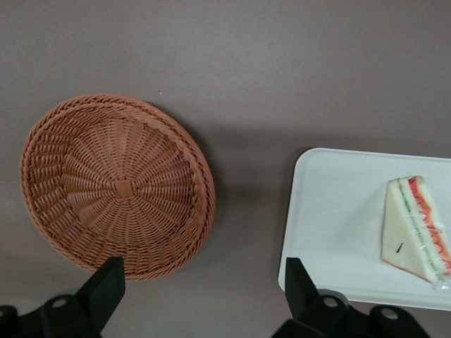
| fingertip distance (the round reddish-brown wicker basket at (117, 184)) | 12.6 inches |
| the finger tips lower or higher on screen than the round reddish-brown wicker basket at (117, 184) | lower |
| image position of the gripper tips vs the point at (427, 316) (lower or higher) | higher |
